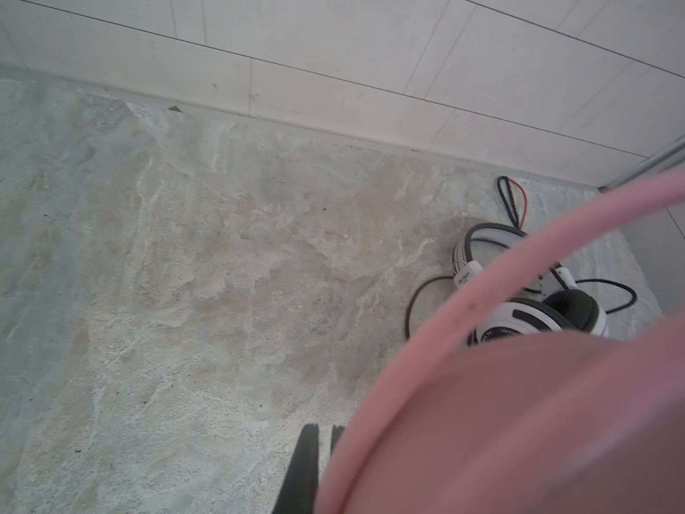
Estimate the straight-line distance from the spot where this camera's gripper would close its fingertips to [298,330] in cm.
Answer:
24.8

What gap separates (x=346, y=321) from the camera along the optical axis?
1.174 feet

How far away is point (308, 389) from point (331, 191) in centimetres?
26.5

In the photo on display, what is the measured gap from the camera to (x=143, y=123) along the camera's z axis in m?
0.390

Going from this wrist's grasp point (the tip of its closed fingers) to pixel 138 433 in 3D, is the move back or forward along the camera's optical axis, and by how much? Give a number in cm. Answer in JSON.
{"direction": "forward", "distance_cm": 15.3}

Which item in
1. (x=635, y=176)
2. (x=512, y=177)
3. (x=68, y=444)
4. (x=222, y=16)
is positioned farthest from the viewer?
(x=635, y=176)

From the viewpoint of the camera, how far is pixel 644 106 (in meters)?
0.543

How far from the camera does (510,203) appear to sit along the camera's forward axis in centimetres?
56.2

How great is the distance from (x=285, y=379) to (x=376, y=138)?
421mm

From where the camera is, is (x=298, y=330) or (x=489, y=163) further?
(x=489, y=163)

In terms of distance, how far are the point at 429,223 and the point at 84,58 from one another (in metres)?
0.546

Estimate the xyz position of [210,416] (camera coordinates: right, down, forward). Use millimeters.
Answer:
(-132, 148, 269)

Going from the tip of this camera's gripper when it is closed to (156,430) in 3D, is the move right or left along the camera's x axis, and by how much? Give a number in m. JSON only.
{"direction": "left", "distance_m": 0.167}

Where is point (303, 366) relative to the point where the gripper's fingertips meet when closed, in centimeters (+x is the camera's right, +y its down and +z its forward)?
(-3.7, 6.0, 22.8)

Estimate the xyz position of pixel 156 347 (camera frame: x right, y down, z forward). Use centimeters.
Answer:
(-19.3, 8.7, 27.9)

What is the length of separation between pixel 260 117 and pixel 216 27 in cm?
12.5

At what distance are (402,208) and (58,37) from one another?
0.518 m

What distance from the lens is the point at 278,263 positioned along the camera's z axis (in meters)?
0.363

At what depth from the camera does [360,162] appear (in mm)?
488

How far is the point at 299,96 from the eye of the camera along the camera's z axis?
46.6 centimetres

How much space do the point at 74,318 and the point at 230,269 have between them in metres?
0.158

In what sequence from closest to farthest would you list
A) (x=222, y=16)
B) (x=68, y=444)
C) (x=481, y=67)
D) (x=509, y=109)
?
(x=68, y=444) < (x=222, y=16) < (x=481, y=67) < (x=509, y=109)

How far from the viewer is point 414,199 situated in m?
0.489

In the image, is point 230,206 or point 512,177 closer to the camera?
point 230,206

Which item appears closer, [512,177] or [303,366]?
[303,366]

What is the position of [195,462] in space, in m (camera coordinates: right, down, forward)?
(-0.138, 0.180, 0.249)

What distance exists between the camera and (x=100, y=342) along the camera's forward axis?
264 millimetres
